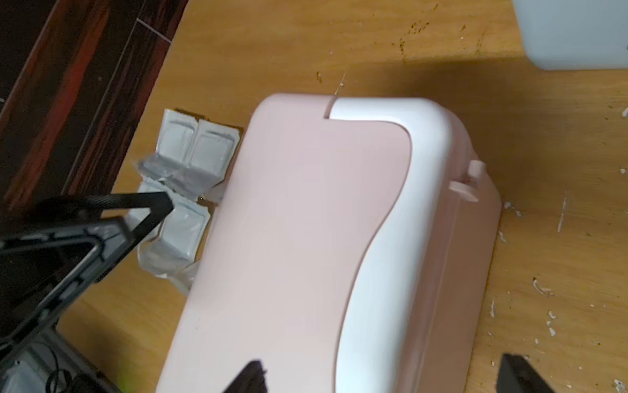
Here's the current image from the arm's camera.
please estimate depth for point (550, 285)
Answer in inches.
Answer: It's roughly 9.6 inches from the lens.
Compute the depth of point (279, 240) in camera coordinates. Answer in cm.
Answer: Point (279, 240) sits about 21.0 centimeters away.
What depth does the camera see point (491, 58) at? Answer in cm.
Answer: It's roughly 31.3 centimeters from the lens.
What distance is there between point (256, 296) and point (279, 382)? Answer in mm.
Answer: Roughly 44 millimeters in a straight line.
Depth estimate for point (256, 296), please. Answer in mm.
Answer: 210 millimeters.
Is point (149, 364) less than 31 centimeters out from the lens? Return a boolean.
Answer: false
